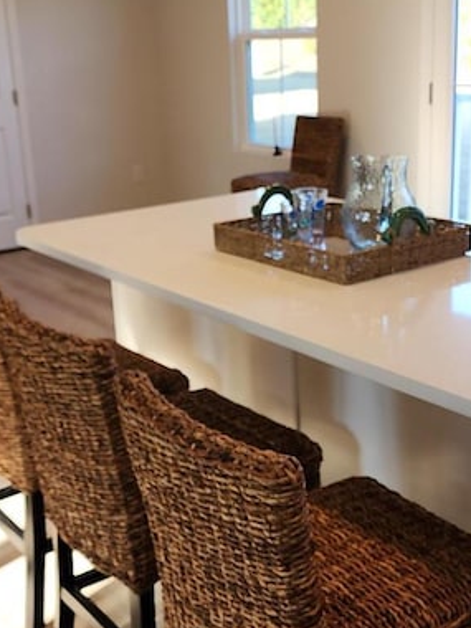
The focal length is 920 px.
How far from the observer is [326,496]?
1.69 meters

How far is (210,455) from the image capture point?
1.18 m

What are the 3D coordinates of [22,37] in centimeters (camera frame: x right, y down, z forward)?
(-150, -195, 646)

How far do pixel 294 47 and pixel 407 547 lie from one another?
4803 mm

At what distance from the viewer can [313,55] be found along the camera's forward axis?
225 inches

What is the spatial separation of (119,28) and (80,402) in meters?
5.75

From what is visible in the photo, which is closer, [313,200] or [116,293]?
[313,200]

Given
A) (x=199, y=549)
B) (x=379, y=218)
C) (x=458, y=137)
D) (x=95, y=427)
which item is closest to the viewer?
(x=199, y=549)

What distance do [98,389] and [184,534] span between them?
1.25 feet

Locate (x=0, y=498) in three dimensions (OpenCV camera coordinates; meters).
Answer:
(-0.66, 0.52, 2.57)

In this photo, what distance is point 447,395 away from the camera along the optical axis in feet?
4.24

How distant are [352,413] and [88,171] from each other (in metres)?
5.29

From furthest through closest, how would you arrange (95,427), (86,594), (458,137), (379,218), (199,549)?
(458,137), (86,594), (379,218), (95,427), (199,549)

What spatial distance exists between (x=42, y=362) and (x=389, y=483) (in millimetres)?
784

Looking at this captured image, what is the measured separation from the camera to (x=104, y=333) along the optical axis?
4.66 m

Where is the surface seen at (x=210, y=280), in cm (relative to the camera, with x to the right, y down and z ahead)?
(-5, -7, 195)

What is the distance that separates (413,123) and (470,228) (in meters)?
3.05

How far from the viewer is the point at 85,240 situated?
7.85 feet

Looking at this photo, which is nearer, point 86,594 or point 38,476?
point 38,476

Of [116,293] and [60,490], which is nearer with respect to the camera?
[60,490]

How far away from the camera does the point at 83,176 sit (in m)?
6.94

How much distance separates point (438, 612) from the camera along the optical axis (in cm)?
137

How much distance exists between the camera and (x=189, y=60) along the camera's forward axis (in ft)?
22.1
